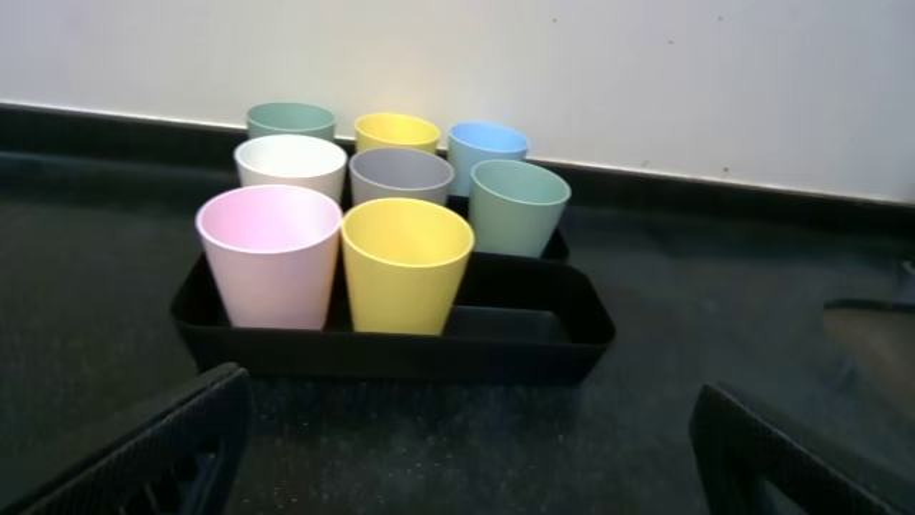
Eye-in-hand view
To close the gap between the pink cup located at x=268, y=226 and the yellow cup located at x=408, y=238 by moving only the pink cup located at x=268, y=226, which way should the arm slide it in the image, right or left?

Right.

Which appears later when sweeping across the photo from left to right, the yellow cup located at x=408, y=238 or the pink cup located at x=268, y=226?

The yellow cup.

